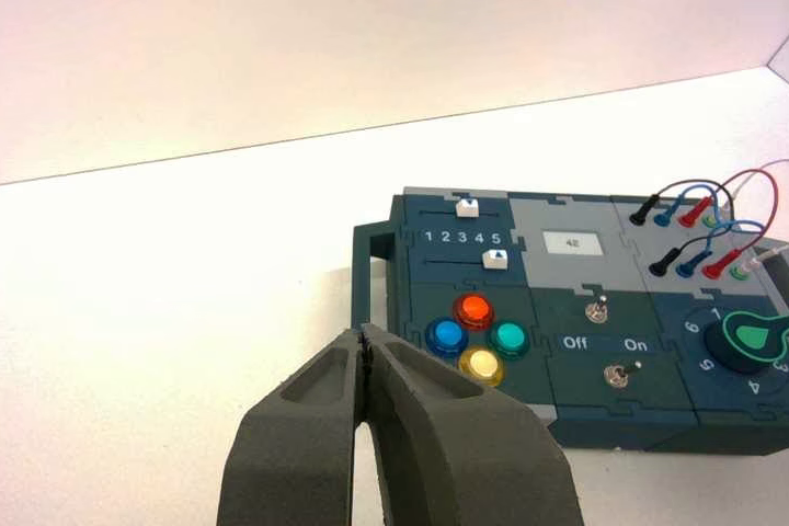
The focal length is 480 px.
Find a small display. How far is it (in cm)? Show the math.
Location: (576, 243)
Edge pixels: (544, 242), (599, 244)
Apparent size = √((599 − 544)² + (244 − 242)²) = 55 px
Physical size ≈ 4.9 cm
Distance = focal length × physical size ÷ apparent size = 480 × 4.9 ÷ 55 = 42.8 cm
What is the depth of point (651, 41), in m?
0.64
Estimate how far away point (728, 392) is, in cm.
34.2
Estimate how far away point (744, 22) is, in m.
0.66
